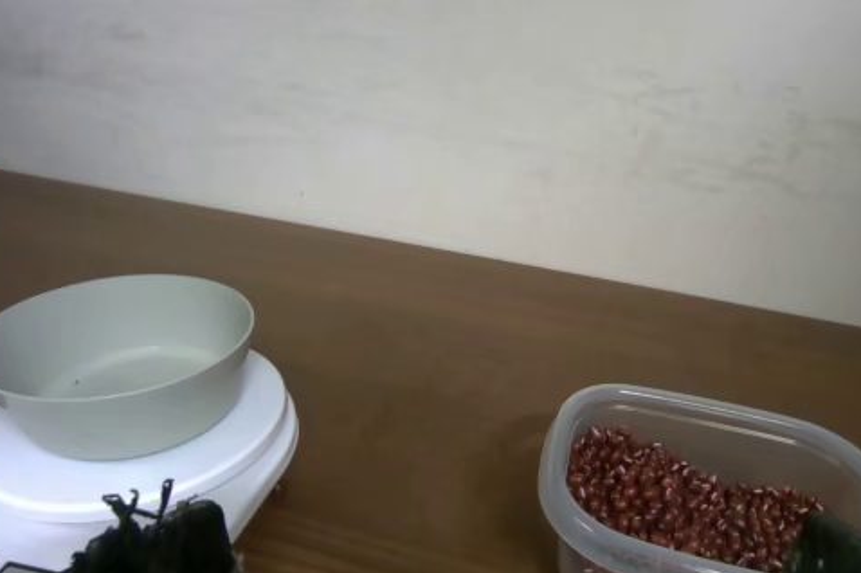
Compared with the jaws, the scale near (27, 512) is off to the left.
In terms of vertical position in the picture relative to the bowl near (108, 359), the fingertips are further down.
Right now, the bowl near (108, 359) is 33.1 centimetres from the gripper tips.
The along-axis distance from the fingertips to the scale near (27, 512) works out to 12.1 centimetres.
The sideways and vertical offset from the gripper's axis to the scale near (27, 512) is 21.3 centimetres to the left and 10.8 centimetres down.
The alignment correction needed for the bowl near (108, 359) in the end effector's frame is 23.4 centimetres to the left and 8.5 centimetres down.
